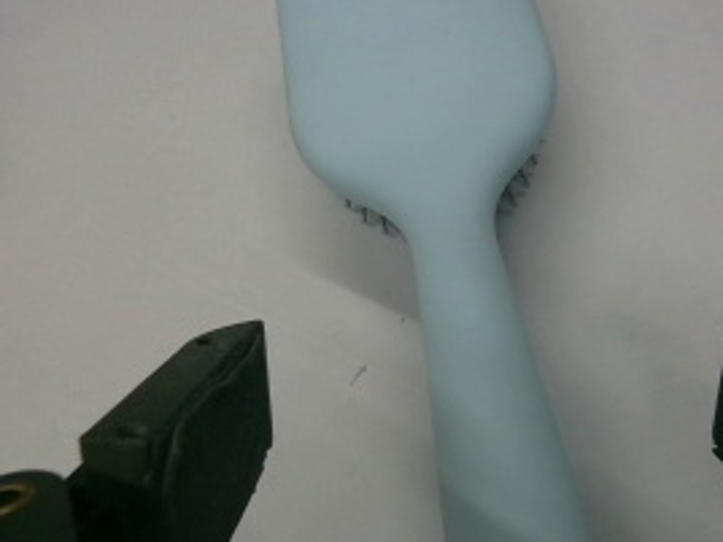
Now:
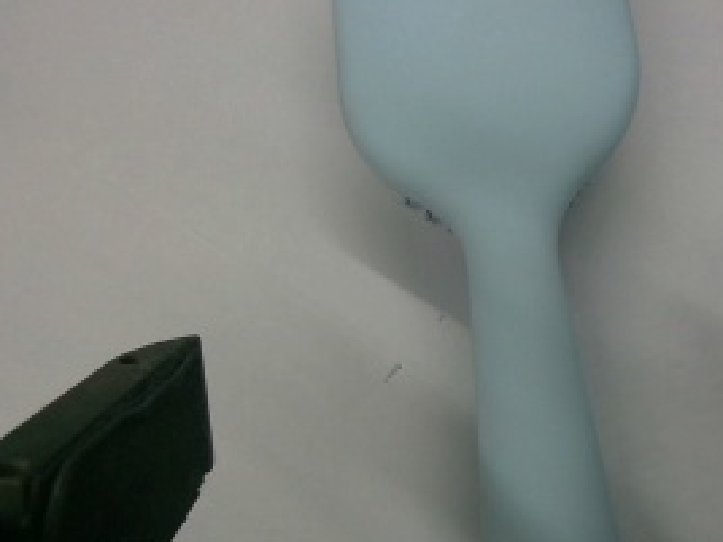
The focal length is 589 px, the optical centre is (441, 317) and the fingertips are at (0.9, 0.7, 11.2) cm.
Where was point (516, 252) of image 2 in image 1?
[453, 234]
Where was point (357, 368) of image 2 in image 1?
[325, 374]
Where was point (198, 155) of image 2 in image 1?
[174, 204]
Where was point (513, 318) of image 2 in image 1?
[455, 294]
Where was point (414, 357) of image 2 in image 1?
[377, 358]
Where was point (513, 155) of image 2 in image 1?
[444, 149]
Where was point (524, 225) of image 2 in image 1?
[460, 211]
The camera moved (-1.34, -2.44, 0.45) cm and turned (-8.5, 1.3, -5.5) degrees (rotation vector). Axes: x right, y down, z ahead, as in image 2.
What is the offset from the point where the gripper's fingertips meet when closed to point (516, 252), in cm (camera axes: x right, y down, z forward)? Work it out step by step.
Same point in image 1: (453, 234)
Lens distortion: small
Without the rotation = (453, 234) rotated by (8.5, -1.3, 5.5) degrees = (452, 143)
Disparity in y = 143 - 252 = -109 px
Pixels from centre = 143 - 317 = -174 px
Depth = (focal length * move down - pixels from centre * move ahead) / disparity = (589 * (-2.44) - (-174) * 0.45) / (-109) = (-1437.16 - (-78.3)) / (-109) = -1358.86 / (-109) = 12.5 cm
Right of the camera = (x - centre x) * depth / focal length = (516 - 441) * 12.5 / 589 = 1.6 cm
Down from the camera = (y - centre y) * depth / focal length = (252 - 317) * 12.5 / 589 = -1.4 cm
From the fingertips = (right, down, depth) - fingertips = (1.6, -1.4, 12.5) - (0.9, 0.7, 11.2) = (0.7, -2.1, 1.3) cm
Between the fingers? no
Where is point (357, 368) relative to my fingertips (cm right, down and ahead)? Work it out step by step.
Same point in image 1: (325, 374)
Lens distortion: small
Without the rotation = (325, 374) rotated by (8.5, -1.3, 5.5) degrees = (311, 275)
Disparity in y = 275 - 368 = -93 px
Pixels from centre = 275 - 317 = -42 px
Depth = (focal length * move down - pixels from centre * move ahead) / disparity = (589 * (-2.44) - (-42) * 0.45) / (-93) = (-1437.16 - (-18.9)) / (-93) = -1418.26 / (-93) = 15.3 cm
Right of the camera = (x - centre x) * depth / focal length = (357 - 441) * 15.3 / 589 = -2.2 cm
Down from the camera = (y - centre y) * depth / focal length = (368 - 317) * 15.3 / 589 = 1.3 cm
From the fingertips = (right, down, depth) - fingertips = (-2.2, 1.3, 15.3) - (0.9, 0.7, 11.2) = (-3.1, 0.6, 4.1) cm
Between the fingers? no
